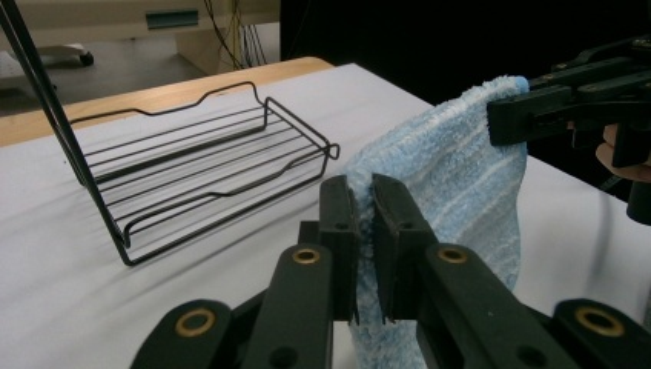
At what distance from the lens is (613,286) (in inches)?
11.80

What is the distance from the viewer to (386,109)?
50.3 cm

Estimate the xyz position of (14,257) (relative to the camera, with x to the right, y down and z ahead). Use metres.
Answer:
(-0.224, 0.052, 0.238)

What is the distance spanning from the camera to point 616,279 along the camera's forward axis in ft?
1.007

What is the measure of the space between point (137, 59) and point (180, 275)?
200.4 centimetres

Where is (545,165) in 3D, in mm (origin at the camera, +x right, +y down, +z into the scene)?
(295, -26, 445)

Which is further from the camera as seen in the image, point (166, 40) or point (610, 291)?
point (166, 40)

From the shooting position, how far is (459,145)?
0.503ft

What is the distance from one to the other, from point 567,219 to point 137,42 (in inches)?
92.17

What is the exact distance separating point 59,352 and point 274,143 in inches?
10.45

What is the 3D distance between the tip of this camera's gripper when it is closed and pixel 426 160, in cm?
4.0

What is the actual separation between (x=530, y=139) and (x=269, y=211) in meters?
0.217

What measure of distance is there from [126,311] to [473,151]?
0.776 feet

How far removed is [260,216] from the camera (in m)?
0.305

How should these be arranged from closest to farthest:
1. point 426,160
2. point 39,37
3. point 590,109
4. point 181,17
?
point 426,160, point 590,109, point 39,37, point 181,17

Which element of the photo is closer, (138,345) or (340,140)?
(138,345)

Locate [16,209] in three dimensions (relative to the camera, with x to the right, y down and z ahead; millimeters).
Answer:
(-252, 20, 269)

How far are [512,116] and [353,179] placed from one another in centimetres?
10.4

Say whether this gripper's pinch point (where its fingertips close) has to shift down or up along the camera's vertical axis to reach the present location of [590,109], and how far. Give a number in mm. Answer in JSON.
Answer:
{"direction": "up", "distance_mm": 43}

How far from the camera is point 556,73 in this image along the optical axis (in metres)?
0.192

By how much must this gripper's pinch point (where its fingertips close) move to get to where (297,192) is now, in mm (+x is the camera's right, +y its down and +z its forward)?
(-39, 1, 223)

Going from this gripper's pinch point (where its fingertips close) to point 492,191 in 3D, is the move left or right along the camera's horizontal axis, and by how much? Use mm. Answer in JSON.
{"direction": "right", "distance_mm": 74}

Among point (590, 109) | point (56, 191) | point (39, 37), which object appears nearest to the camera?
point (590, 109)

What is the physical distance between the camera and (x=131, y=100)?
452 millimetres

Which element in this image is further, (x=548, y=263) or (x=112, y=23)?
(x=112, y=23)

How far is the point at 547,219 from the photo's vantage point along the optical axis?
359 mm

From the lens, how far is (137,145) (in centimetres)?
35.2
